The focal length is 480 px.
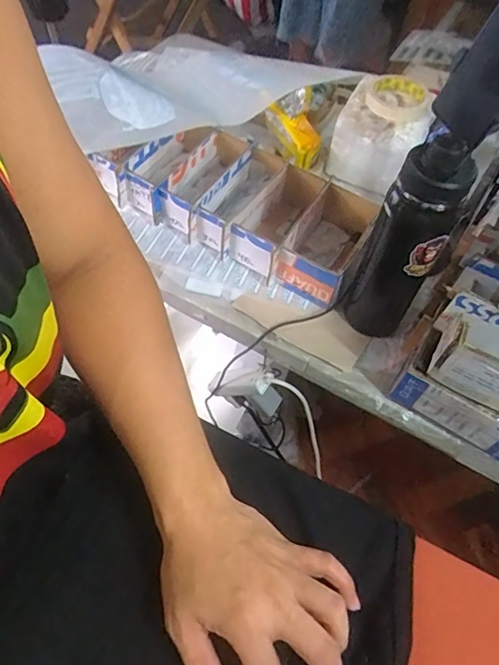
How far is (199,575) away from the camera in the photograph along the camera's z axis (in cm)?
31.5

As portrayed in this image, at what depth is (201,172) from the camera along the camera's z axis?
76.4 cm

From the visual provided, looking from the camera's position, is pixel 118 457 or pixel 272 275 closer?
pixel 118 457

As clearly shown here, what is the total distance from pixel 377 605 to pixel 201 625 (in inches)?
5.10

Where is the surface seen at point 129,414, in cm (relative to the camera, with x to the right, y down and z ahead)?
(-8.6, 5.9, 34.5)

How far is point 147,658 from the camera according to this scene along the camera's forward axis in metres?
0.334

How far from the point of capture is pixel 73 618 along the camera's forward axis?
339 mm

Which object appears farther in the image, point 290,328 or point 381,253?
point 290,328

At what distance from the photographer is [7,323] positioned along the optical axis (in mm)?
224

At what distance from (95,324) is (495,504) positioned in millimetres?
1315

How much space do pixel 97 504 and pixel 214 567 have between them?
0.111 m

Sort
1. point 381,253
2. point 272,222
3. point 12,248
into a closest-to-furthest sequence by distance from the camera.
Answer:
1. point 12,248
2. point 381,253
3. point 272,222

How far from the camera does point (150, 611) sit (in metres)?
0.348

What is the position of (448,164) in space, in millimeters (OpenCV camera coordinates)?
(181, -153, 435)

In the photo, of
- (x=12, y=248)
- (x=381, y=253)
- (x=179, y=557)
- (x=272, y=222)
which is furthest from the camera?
(x=272, y=222)

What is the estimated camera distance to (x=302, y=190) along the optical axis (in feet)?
2.415

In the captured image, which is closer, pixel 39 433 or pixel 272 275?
pixel 39 433

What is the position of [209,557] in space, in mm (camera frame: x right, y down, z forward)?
(-27, 151, 320)

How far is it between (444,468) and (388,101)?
0.943 metres

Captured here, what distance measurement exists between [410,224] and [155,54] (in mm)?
777

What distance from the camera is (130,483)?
380 mm

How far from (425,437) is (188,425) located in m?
0.371

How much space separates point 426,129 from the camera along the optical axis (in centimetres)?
74.0
